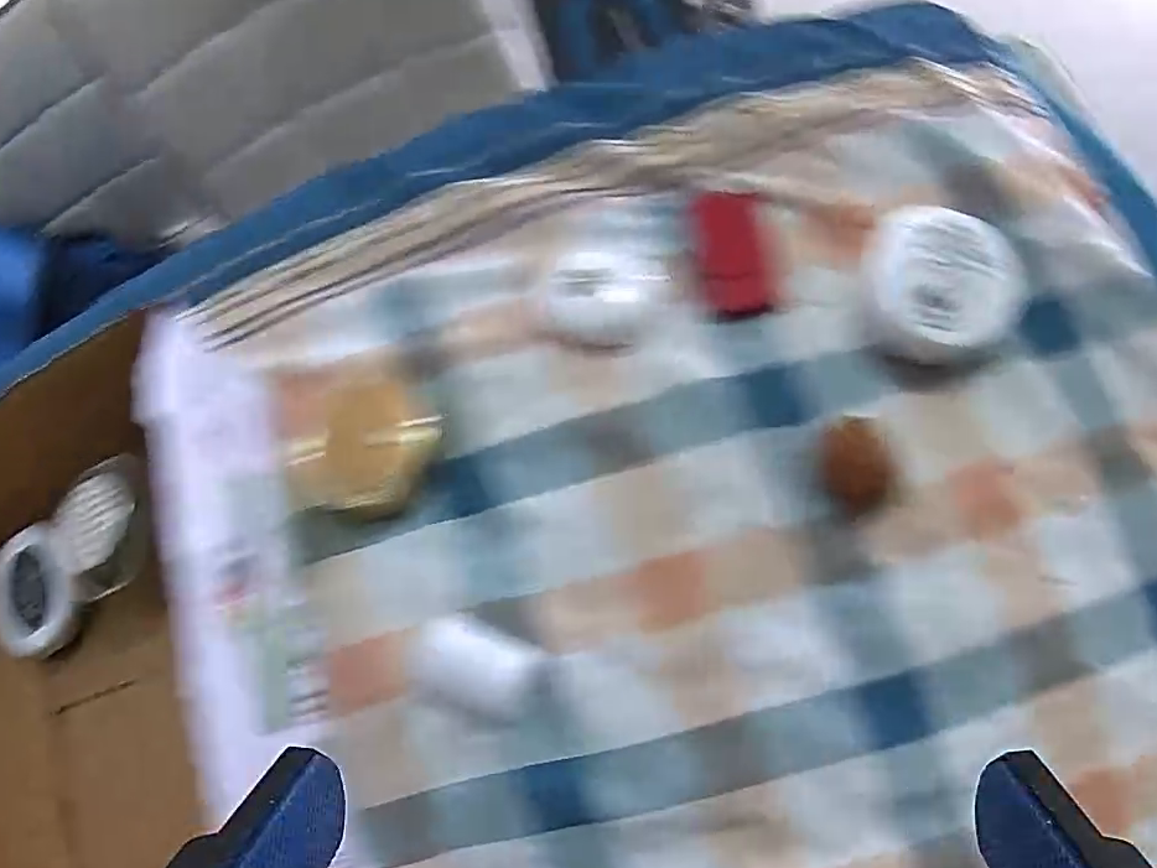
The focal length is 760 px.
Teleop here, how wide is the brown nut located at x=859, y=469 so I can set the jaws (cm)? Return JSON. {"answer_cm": 3.3}
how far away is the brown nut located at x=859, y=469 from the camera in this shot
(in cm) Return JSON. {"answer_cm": 32.1}
